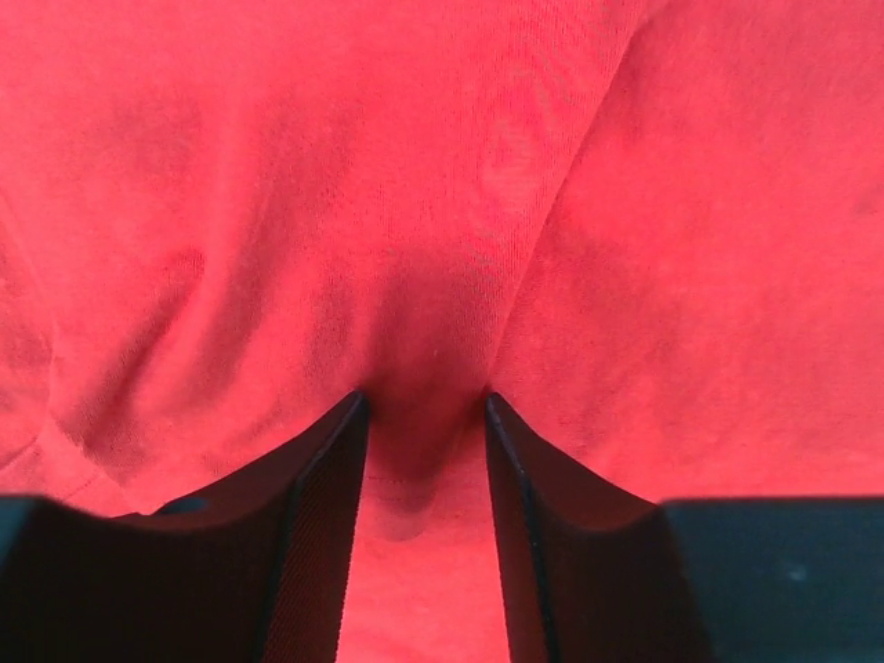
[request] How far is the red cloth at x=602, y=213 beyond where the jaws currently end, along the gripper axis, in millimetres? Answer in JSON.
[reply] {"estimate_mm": 22}
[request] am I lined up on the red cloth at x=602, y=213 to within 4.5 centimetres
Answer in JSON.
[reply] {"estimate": false}
